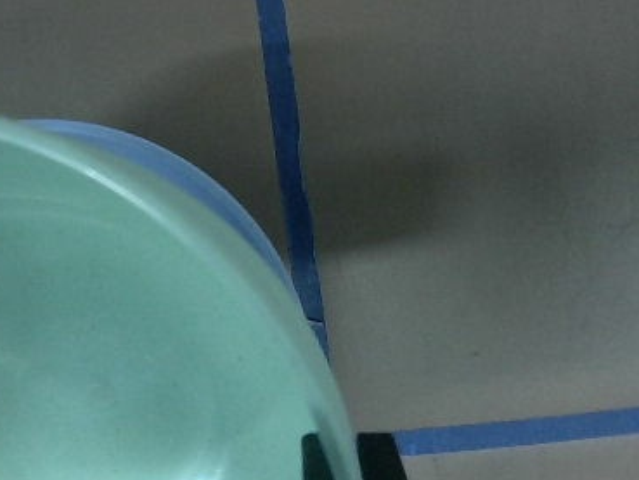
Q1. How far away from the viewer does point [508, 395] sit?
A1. around 30.3 cm

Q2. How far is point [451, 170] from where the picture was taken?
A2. around 28.5 cm

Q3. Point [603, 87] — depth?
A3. around 27.9 cm

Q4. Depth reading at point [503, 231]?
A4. around 29.0 cm

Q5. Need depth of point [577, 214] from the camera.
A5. around 28.9 cm

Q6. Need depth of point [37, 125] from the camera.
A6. around 28.0 cm

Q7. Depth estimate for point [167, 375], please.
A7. around 19.3 cm

